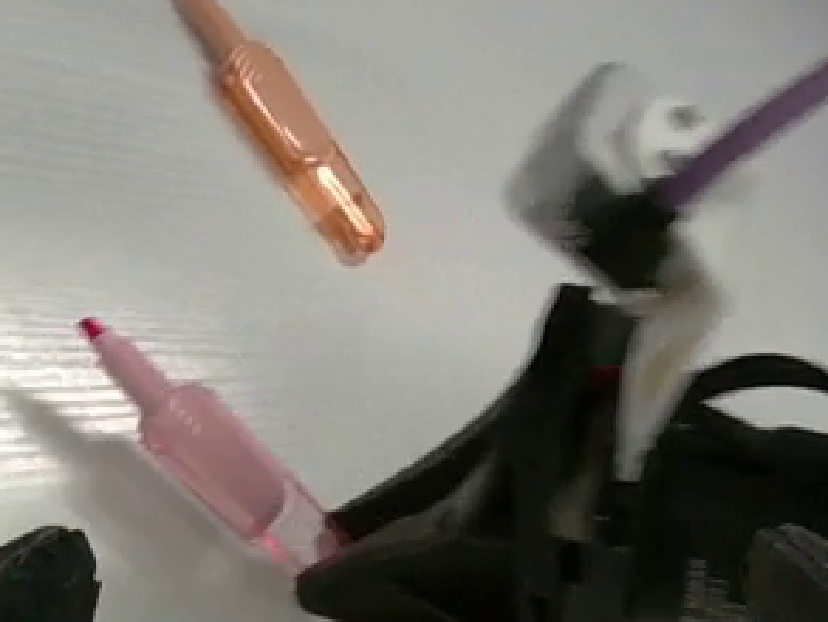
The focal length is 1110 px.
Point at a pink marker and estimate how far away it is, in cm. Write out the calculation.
Pixel: (199, 439)
Edge pixels: (170, 473), (230, 413)
Size in the image = √((230 − 170)² + (473 − 413)²) = 85 px
Actual size ≈ 2.4 cm
Depth = focal length × actual size / size in the image = 1110 × 2.4 / 85 = 31.3 cm
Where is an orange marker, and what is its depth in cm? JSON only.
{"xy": [261, 86], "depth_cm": 39.6}
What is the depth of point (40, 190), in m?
0.340
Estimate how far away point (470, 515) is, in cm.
26.7
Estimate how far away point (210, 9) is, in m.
0.395
